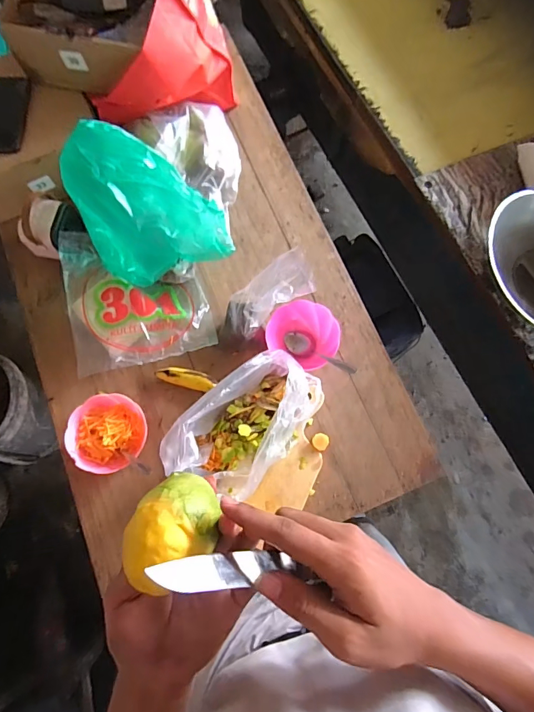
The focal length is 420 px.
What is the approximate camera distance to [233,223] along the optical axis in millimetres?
860

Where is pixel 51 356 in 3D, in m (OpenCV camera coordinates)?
(-0.394, 0.003, 0.787)

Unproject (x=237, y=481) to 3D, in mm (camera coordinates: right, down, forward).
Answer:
(-44, 194, 629)

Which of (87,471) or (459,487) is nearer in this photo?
(87,471)

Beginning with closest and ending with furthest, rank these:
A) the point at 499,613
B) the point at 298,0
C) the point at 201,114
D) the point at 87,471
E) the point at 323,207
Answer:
the point at 87,471 < the point at 201,114 < the point at 298,0 < the point at 499,613 < the point at 323,207

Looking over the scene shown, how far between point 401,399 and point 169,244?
0.48 m

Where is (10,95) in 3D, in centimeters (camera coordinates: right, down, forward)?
(-47.5, -48.0, 83.0)

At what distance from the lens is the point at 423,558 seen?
134.2 cm

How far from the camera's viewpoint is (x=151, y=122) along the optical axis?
831 millimetres

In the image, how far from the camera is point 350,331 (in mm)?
781

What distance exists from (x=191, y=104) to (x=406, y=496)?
51.34 inches

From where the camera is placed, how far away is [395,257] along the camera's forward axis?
1413 mm

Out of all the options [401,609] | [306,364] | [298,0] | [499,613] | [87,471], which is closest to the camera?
[401,609]

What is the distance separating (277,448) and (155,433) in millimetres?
227

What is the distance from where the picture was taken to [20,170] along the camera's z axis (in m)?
0.82

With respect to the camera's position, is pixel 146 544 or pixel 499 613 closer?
pixel 146 544

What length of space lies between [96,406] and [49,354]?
0.16 meters

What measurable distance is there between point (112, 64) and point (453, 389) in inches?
54.85

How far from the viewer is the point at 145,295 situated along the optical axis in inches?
30.53

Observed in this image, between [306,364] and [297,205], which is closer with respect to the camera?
[306,364]

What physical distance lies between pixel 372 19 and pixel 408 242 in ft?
1.86

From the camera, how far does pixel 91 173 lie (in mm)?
657

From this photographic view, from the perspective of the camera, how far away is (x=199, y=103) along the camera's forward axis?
34.40 inches
